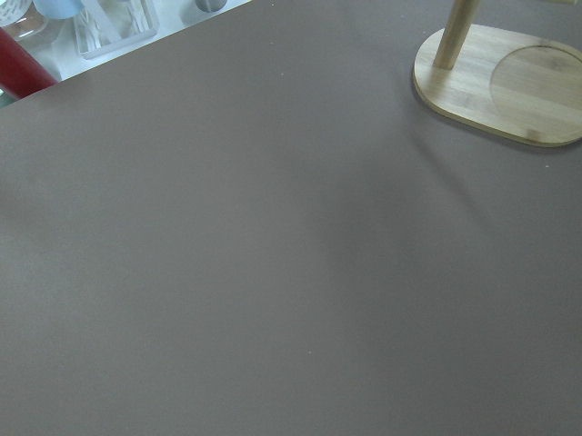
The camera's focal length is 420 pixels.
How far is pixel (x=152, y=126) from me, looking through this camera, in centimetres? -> 53.1
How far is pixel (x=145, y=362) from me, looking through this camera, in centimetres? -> 44.7
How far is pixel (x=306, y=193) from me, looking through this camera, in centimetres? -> 48.5
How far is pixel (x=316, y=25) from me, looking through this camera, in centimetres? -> 55.1
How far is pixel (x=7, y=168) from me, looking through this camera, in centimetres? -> 53.4
